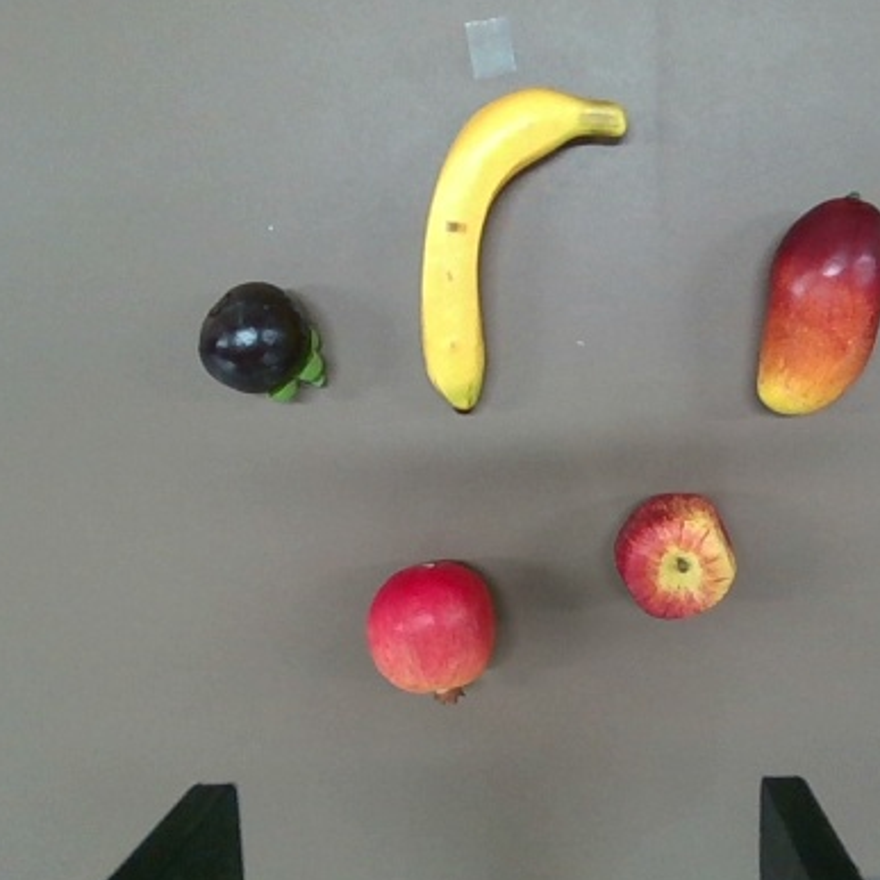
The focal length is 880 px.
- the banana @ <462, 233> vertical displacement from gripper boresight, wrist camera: 0.161 m up
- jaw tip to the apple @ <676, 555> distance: 0.337 m
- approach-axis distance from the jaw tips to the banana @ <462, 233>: 0.329 m
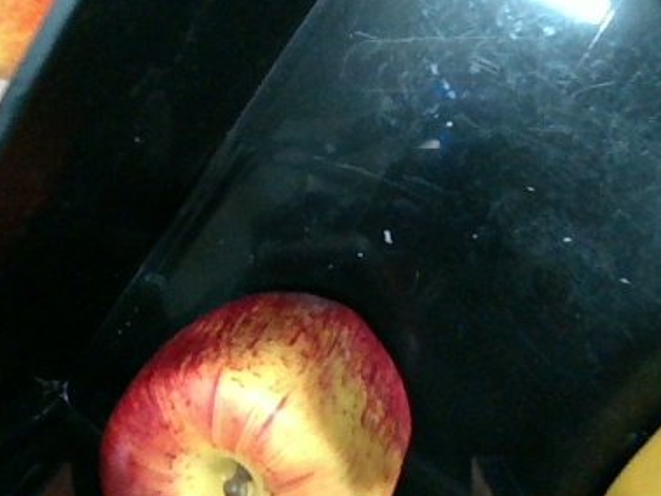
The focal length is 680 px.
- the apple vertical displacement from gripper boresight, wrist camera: 0.016 m up
